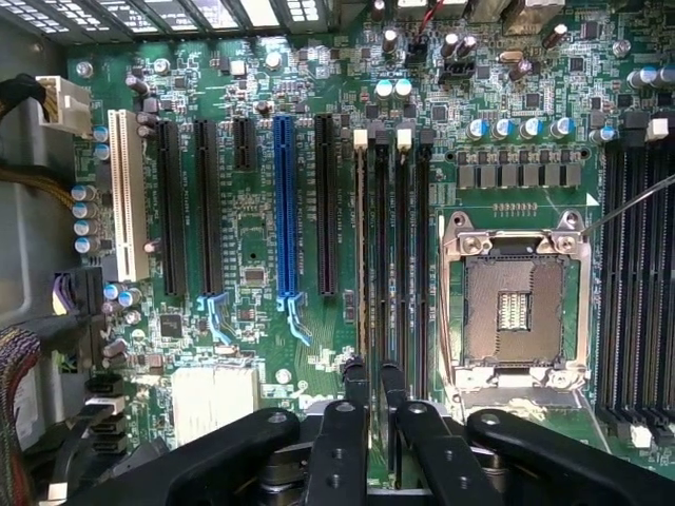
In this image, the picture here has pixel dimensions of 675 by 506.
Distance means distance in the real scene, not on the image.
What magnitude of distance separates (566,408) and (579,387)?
0.044 ft

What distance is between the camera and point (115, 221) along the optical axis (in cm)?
20.7

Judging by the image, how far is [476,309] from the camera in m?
0.21

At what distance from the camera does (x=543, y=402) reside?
8.14 inches

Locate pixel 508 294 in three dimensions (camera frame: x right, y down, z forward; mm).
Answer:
(89, 19, 213)

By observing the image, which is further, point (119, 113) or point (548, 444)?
point (119, 113)

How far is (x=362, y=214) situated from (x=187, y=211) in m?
0.09

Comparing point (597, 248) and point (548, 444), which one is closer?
point (548, 444)

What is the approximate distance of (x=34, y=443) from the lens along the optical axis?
0.21m

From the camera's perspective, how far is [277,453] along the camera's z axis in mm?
96

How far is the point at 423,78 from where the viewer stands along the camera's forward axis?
0.680 feet

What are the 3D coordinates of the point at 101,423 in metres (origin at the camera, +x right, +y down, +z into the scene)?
(-0.129, 0.091, 0.225)

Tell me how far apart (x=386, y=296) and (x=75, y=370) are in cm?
16.1

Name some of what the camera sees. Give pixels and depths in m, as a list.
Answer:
- empty processor socket (516, 306): 0.214 m
- ram (364, 265): 0.215 m

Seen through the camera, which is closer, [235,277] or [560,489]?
[560,489]

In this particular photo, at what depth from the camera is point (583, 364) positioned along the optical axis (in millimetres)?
214

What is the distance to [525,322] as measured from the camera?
0.704ft

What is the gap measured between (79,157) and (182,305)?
96mm
